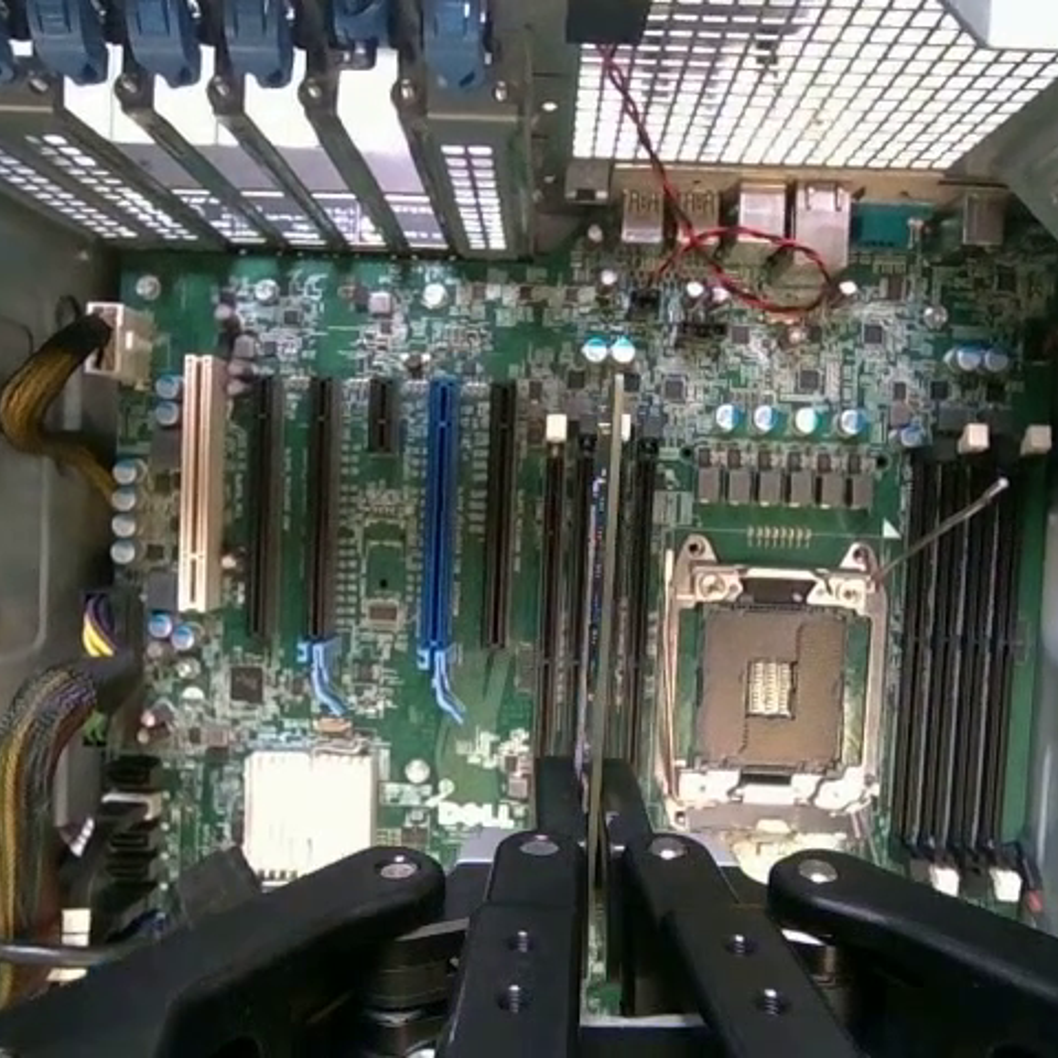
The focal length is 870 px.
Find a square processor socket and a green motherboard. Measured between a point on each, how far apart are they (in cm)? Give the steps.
Square processor socket: pixel (774, 662), depth ~ 29.8 cm
Green motherboard: pixel (779, 435), depth ~ 29.6 cm
Offset across the image ~ 7.8 cm
Depth offset = 29.8 - 29.6 = 0.2 cm
Total distance = sqrt(offset across the image**2 + depth offset**2) = sqrt(7.8**2 + 0.2**2) = 7.8 cm
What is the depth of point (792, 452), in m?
0.296
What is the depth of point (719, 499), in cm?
29.6
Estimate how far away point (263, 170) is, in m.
0.224
